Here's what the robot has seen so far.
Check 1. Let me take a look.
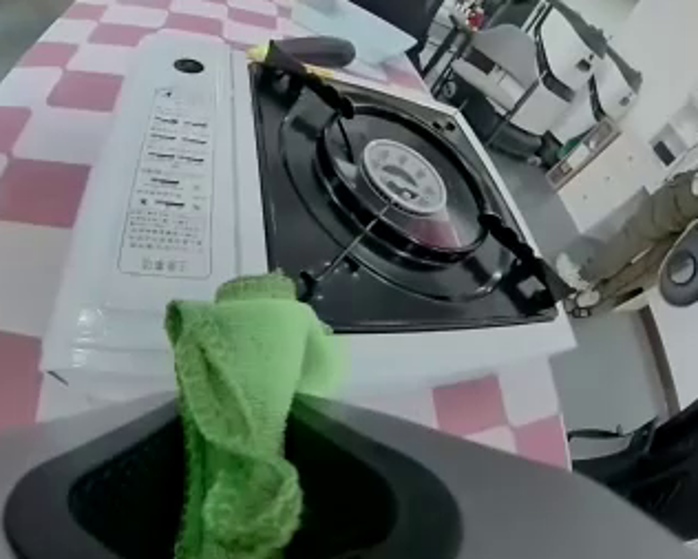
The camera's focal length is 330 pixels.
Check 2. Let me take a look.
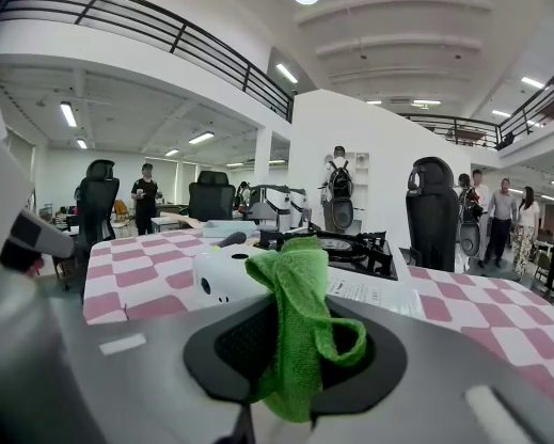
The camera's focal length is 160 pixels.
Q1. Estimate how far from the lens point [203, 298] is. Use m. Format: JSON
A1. {"result_m": 0.192}

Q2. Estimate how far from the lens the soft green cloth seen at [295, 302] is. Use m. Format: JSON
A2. {"result_m": 0.078}

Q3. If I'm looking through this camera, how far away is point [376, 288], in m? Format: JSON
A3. {"result_m": 0.131}

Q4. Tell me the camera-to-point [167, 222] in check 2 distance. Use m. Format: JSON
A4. {"result_m": 2.067}

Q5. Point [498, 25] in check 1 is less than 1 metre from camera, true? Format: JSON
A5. {"result": false}

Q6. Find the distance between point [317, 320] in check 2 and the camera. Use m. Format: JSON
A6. {"result_m": 0.070}

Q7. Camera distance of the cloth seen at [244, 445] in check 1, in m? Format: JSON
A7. {"result_m": 0.080}

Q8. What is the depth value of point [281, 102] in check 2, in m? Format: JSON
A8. {"result_m": 3.603}

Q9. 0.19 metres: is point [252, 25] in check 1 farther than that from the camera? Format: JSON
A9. {"result": true}

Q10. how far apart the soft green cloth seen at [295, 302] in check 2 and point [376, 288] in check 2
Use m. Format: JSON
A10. {"result_m": 0.103}

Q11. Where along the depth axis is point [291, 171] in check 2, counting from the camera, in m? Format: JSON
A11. {"result_m": 3.694}

